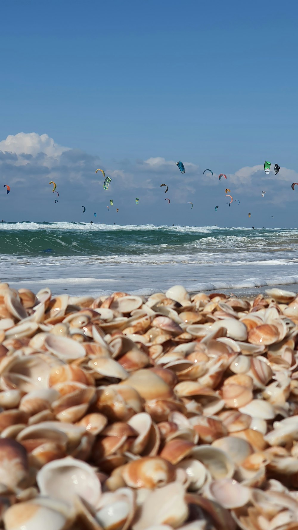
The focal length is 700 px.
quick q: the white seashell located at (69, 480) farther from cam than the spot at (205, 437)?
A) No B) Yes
A) No
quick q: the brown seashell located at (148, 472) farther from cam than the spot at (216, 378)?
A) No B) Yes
A) No
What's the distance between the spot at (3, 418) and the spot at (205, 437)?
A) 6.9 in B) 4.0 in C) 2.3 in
B) 4.0 in
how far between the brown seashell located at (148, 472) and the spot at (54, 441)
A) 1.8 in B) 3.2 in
A) 1.8 in
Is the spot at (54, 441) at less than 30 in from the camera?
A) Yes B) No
A) Yes
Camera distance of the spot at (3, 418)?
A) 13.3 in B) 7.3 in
A) 13.3 in
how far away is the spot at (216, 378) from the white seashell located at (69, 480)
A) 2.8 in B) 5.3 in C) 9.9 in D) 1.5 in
B) 5.3 in
